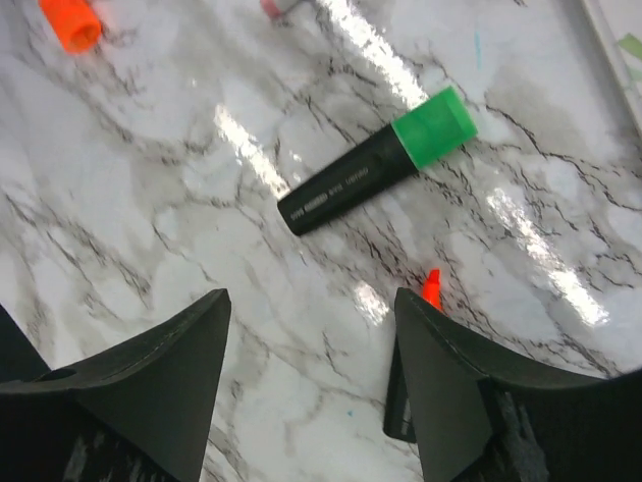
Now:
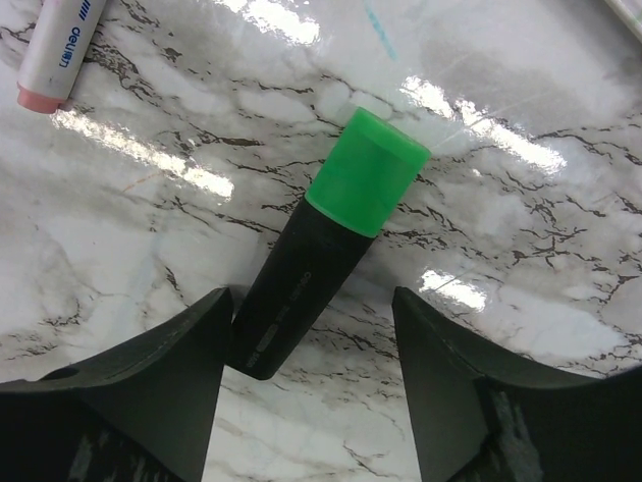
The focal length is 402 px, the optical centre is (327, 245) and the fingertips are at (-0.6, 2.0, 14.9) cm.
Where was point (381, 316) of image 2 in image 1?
[397, 236]
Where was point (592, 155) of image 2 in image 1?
[582, 182]
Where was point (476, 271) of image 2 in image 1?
[474, 232]
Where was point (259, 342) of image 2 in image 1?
[308, 202]
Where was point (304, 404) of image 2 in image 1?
[312, 282]
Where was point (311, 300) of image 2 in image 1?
[357, 194]
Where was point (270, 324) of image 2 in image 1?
[323, 192]
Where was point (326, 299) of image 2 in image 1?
[370, 194]
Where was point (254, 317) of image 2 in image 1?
[313, 186]
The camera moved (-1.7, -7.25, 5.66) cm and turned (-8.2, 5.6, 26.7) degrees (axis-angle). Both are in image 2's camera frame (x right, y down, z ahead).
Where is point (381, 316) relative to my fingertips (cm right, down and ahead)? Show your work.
Same point in image 1: (397, 236)
Lens distortion: small
With the camera's turn undone = (397, 236) rotated by (8.2, -5.6, -26.7) degrees = (334, 158)
Disparity in y = 158 − 316 = -158 px
Pixels from centre = 158 − 245 = -87 px
Depth = (focal length × move down − pixels from centre × move ahead) ÷ disparity = (402 × (-7.25) − (-87) × 5.66) ÷ (-158) = (-2914.5 − (-492.42)) ÷ (-158) = -2422.08 ÷ (-158) = 15.3 cm
Right of the camera = (x − centre x) × depth ÷ focal length = (381 − 327) × 15.3 ÷ 402 = 2.1 cm
Down from the camera = (y − centre y) × depth ÷ focal length = (316 − 245) × 15.3 ÷ 402 = 2.7 cm
From the fingertips = (right, down, depth) − fingertips = (2.1, 2.7, 15.3) − (-0.6, 2.0, 14.9) = (2.7, 0.7, 0.4) cm
Between the fingers? maybe
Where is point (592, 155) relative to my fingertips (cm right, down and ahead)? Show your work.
Same point in image 1: (582, 182)
Lens distortion: small
With the camera's turn undone = (582, 182) rotated by (8.2, -5.6, -26.7) degrees = (475, 27)
Disparity in y = 27 − 155 = -128 px
Pixels from centre = 27 − 245 = -218 px
Depth = (focal length × move down − pixels from centre × move ahead) ÷ disparity = (402 × (-7.25) − (-218) × 5.66) ÷ (-128) = (-2914.5 − (-1233.88)) ÷ (-128) = -1680.62 ÷ (-128) = 13.1 cm
Right of the camera ≈ 8.8 cm
Down from the camera ≈ -3.0 cm
From the fingertips = (right, down, depth) − fingertips = (8.8, -3.0, 13.1) − (-0.6, 2.0, 14.9) = (9.4, -5.0, -1.8) cm
Between the fingers? no
